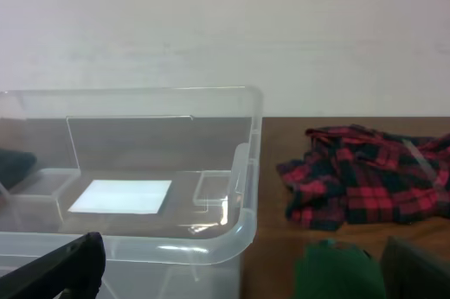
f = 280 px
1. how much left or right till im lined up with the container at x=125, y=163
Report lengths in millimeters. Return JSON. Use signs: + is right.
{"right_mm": -184}
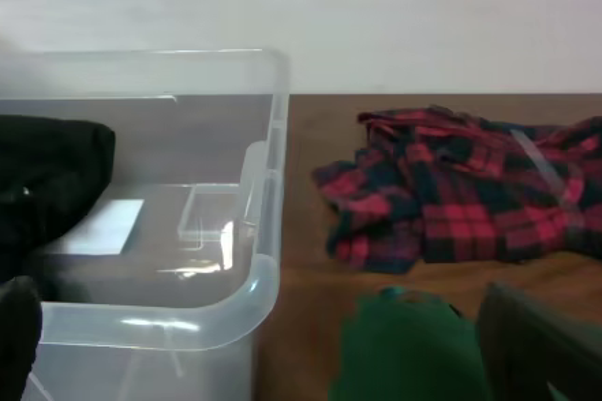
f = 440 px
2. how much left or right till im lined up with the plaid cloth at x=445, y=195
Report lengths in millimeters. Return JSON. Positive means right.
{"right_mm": 141}
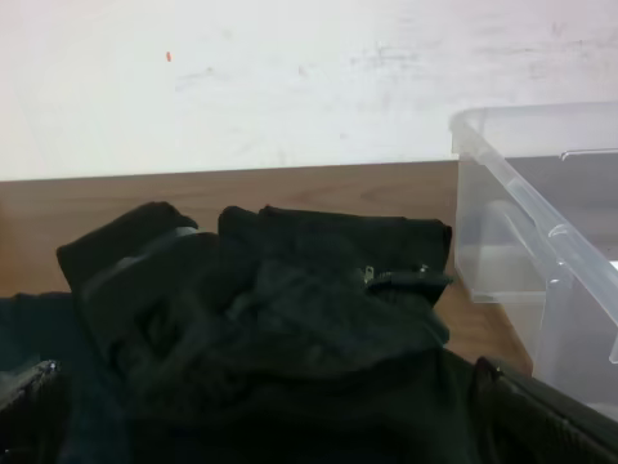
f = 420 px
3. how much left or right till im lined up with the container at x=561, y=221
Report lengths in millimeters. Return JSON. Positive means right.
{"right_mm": 138}
